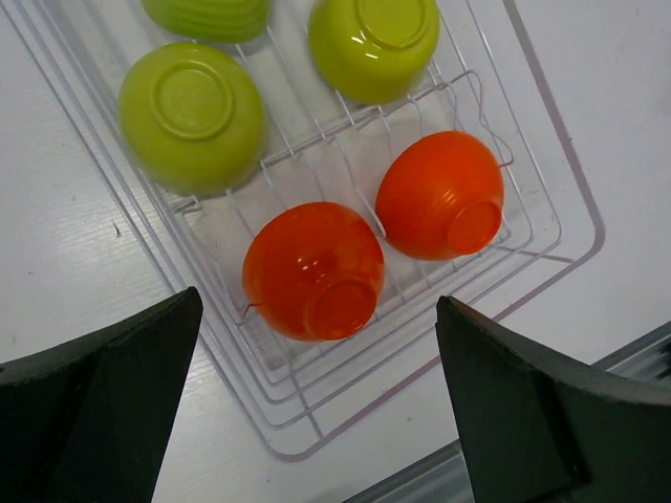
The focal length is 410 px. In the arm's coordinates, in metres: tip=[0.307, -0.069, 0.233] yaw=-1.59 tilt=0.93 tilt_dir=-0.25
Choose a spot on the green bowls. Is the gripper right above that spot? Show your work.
Green bowls: pixel (192, 115)
Spot straight below the gripper: (270, 283)
Gap right in the image: about -0.051 m
Gap up in the image: about 0.109 m
Image right, in the arm's axes = (cos(yaw), sin(yaw)) = (cos(-1.59), sin(-1.59)) = (-0.019, -1.000)
Image up, in the arm's axes = (-sin(yaw), cos(yaw)) = (1.000, -0.019)
Move = gap right * image right + gap up * image up = -0.051 * (-0.019, -1.000) + 0.109 * (1.000, -0.019) = (0.110, 0.049) m
Goal = tip + move = (0.307, -0.069) + (0.110, 0.049) = (0.417, -0.020) m
Distance to move = sqrt(0.110^2 + 0.049^2) = 0.120 m
Lined up (within 0.02 m)? 0.120 >= 0.02, so no
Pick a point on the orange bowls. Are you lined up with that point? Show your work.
Orange bowls: pixel (315, 270)
Spot straight below the gripper: (270, 283)
Gap right in the image: about 0.028 m
Gap up in the image: about 0.009 m
Image right, in the arm's axes = (cos(yaw), sin(yaw)) = (cos(-1.59), sin(-1.59)) = (-0.019, -1.000)
Image up, in the arm's axes = (-sin(yaw), cos(yaw)) = (1.000, -0.019)
Move = gap right * image right + gap up * image up = 0.028 * (-0.019, -1.000) + 0.009 * (1.000, -0.019) = (0.008, -0.028) m
Goal = tip + move = (0.307, -0.069) + (0.008, -0.028) = (0.315, -0.097) m
Distance to move = sqrt(0.008^2 + (-0.028)^2) = 0.029 m
Lined up (within 0.02 m)? 0.029 >= 0.02, so no
